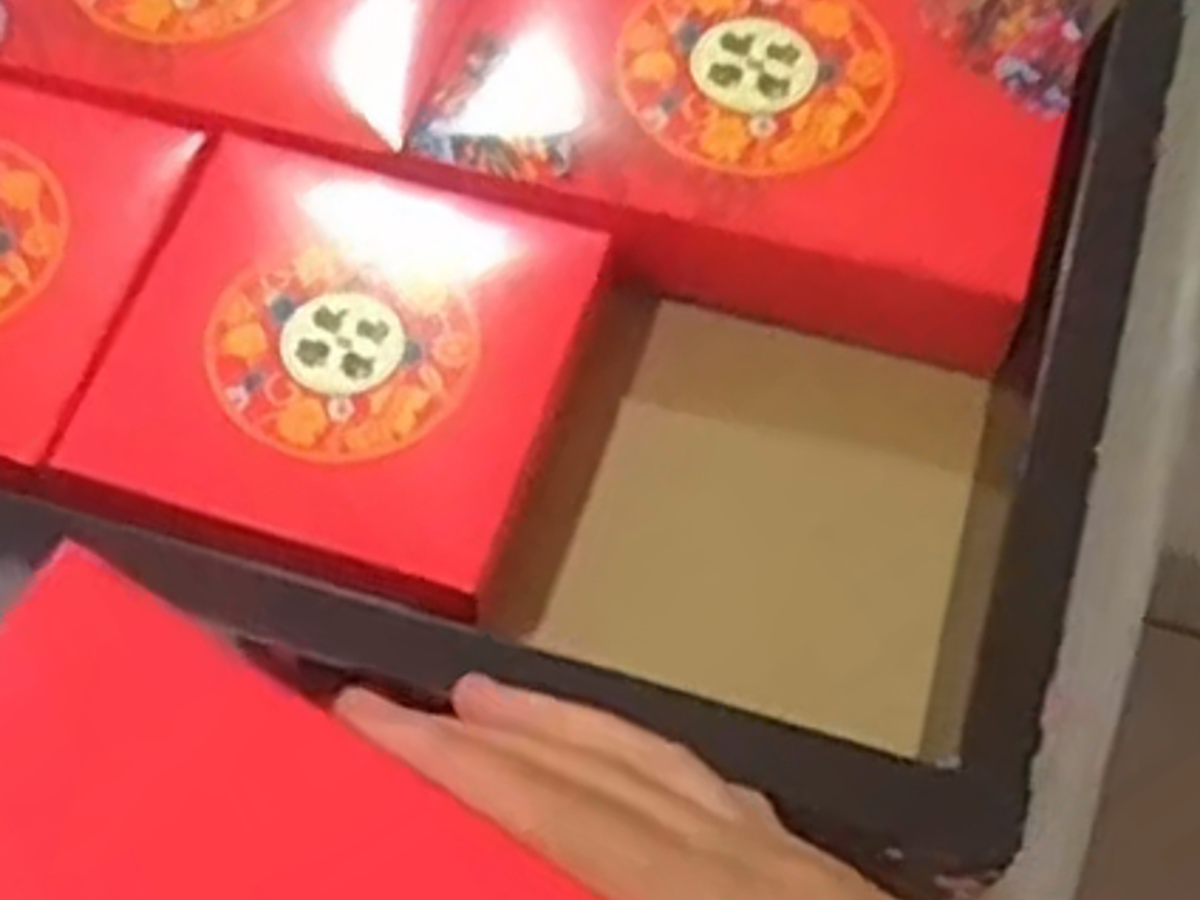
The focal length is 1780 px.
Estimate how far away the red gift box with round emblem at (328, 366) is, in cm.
54.7
